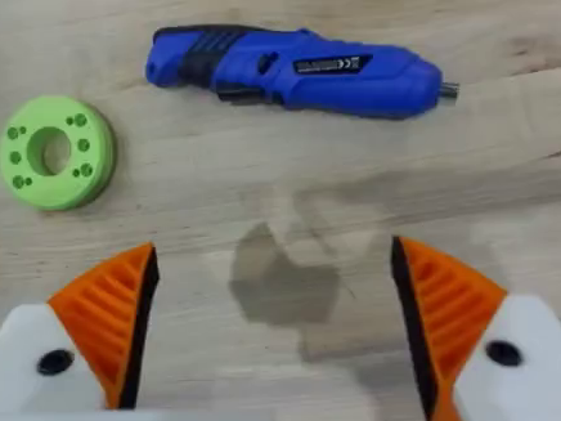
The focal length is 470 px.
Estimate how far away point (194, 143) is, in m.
0.36
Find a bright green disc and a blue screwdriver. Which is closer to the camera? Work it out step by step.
Bright green disc: pixel (52, 115), depth ≈ 35.8 cm
Blue screwdriver: pixel (295, 70), depth ≈ 30.8 cm
Compare the depths: 30.8 < 35.8
Answer: blue screwdriver
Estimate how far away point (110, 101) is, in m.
0.37
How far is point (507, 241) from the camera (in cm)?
32.7
